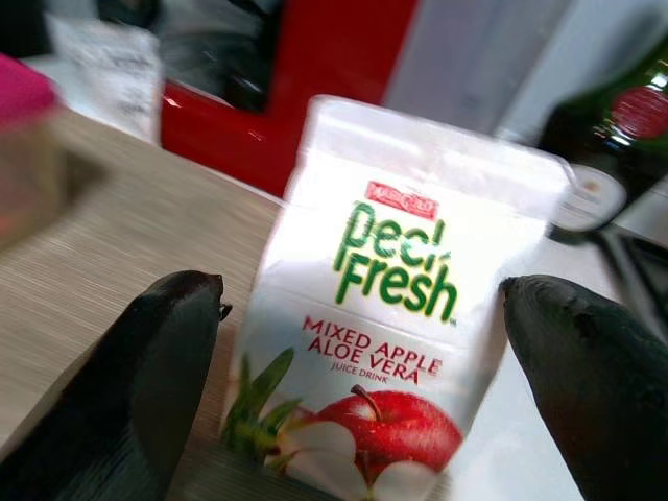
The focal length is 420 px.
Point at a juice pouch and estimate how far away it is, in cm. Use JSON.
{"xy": [365, 360], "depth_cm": 10.8}
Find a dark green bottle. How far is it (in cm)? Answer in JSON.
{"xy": [609, 129], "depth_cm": 30.1}
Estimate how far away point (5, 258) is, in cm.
17.8
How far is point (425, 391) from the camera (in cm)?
10.7
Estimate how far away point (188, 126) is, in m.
0.267
